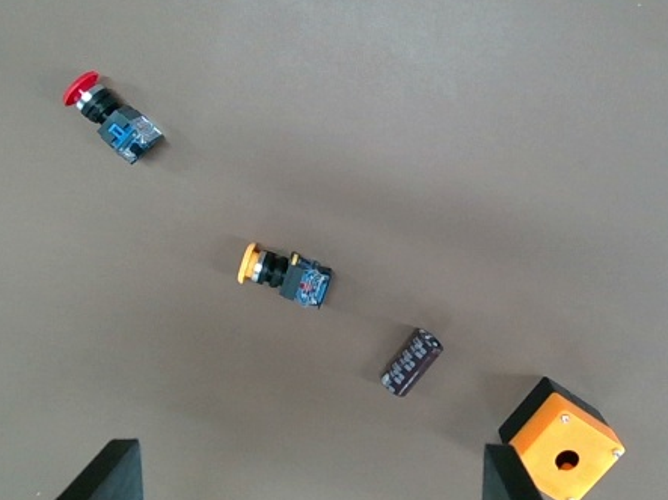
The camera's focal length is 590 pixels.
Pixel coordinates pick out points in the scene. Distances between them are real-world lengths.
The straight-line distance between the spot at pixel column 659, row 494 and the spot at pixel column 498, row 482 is 22.7 inches.
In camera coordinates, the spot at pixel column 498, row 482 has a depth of 5.1 inches.
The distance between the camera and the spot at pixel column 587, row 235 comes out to 20.4 inches.
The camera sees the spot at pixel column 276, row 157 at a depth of 20.6 inches.
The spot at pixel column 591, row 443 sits 19.8 inches from the camera.
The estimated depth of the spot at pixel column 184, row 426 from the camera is 23.9 inches.
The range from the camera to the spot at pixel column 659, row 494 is 22.9 inches.
